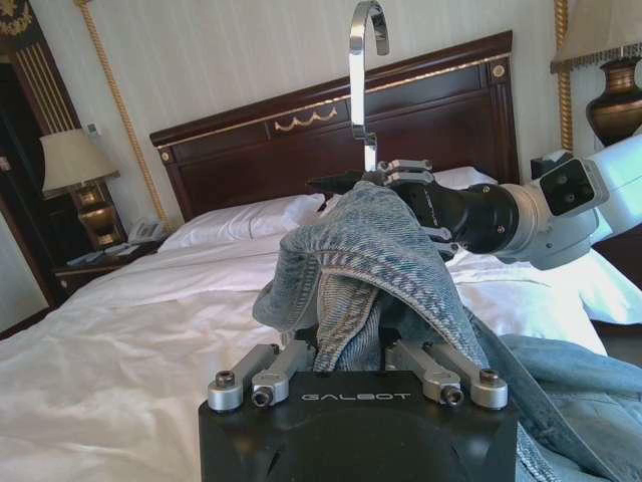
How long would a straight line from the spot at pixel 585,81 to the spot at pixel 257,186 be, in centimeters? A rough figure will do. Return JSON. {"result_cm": 164}
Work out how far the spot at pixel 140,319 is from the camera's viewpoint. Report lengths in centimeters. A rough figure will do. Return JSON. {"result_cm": 125}
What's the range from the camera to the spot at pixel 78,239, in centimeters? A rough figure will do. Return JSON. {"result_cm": 351}
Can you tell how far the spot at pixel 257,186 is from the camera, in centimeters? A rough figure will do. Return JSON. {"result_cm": 226}
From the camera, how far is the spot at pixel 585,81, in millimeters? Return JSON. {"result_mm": 1655}
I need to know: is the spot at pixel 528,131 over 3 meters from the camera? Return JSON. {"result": false}
